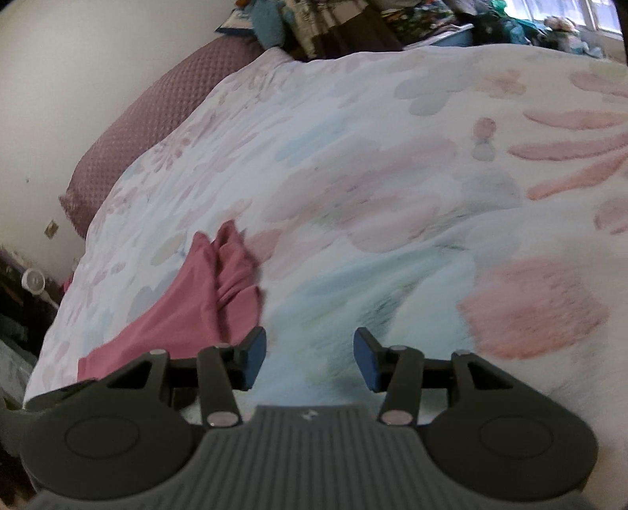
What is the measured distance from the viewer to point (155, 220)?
76.1 centimetres

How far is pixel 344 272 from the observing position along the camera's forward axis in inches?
9.62

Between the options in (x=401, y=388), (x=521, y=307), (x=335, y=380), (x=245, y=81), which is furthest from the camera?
(x=245, y=81)

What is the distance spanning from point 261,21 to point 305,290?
184.5 cm

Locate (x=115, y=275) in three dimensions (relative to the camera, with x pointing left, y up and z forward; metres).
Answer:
(0.533, -0.053, 0.665)

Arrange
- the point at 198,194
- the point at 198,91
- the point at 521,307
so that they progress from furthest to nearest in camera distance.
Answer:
the point at 198,91
the point at 198,194
the point at 521,307

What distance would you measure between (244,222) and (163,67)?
6.462 ft

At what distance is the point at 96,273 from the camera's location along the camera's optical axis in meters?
0.866

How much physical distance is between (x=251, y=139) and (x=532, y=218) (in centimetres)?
67.7

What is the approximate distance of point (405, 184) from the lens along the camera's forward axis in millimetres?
276

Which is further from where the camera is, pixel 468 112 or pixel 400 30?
pixel 400 30

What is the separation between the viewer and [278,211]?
0.370 metres

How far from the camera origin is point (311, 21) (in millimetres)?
1214

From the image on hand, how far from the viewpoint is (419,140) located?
0.314m

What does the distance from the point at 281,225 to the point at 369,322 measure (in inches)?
7.29

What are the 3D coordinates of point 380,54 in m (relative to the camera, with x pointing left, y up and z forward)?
(-0.168, 0.505, 0.607)

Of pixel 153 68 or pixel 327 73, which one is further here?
pixel 153 68

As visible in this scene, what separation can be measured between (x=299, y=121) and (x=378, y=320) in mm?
514

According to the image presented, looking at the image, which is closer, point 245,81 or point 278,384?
point 278,384

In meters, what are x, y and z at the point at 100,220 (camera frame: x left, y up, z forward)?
(1.305, 0.218, 1.462)

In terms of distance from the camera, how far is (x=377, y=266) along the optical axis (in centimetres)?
23.0

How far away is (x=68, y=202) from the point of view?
168.9 centimetres

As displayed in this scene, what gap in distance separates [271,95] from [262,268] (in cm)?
90.8
